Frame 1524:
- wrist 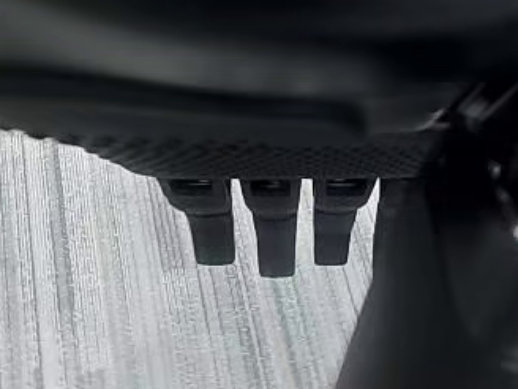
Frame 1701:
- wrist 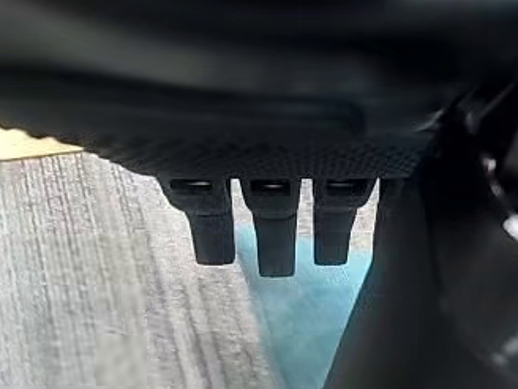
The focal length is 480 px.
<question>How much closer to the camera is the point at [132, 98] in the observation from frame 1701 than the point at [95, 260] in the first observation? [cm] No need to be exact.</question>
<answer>53 centimetres</answer>
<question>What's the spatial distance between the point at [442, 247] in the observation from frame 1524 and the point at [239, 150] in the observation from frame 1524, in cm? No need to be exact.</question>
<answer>Around 4 centimetres</answer>
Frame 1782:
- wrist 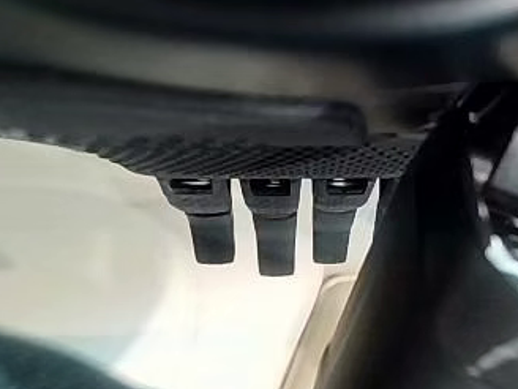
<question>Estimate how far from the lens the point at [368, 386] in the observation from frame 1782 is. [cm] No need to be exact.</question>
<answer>Around 6 centimetres</answer>
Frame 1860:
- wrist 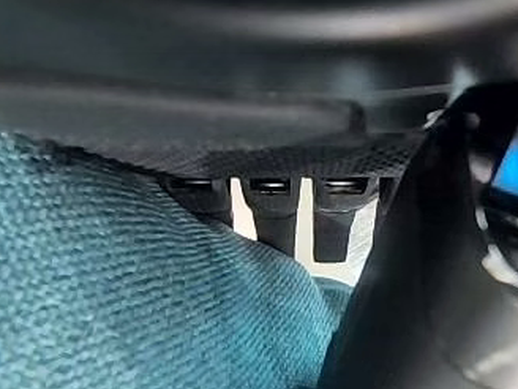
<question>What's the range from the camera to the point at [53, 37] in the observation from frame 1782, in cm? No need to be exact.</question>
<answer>Around 6 centimetres</answer>
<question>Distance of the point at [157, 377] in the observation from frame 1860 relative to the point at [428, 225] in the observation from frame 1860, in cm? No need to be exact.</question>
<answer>Around 5 centimetres</answer>
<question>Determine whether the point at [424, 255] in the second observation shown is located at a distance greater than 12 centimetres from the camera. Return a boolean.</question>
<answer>False</answer>
